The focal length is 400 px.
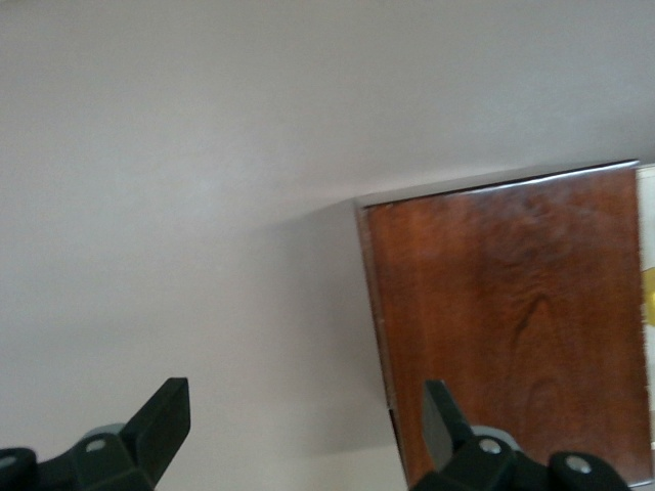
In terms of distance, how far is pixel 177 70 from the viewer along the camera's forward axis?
551 mm

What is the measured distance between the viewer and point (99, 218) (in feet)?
1.925

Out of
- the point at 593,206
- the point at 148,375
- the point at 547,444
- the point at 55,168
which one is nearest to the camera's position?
the point at 593,206

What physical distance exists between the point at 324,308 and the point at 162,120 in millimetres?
362

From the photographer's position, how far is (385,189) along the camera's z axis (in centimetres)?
57.6

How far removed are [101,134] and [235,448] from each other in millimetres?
529

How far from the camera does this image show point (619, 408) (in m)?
0.403

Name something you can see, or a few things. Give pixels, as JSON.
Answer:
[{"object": "yellow block", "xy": [650, 302]}]

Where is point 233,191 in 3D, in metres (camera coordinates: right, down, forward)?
(-0.141, -0.085, 0.579)

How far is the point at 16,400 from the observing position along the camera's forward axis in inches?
25.07

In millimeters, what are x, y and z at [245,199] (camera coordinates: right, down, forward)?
(-125, -73, 581)

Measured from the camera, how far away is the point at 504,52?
544 mm

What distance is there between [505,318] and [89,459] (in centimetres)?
37.1

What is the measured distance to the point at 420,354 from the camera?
39.5 cm

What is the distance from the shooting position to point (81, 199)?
1.910 ft

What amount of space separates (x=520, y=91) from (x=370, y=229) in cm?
35.3

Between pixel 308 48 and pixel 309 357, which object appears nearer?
pixel 308 48

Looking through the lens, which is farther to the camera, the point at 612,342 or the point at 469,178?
the point at 469,178
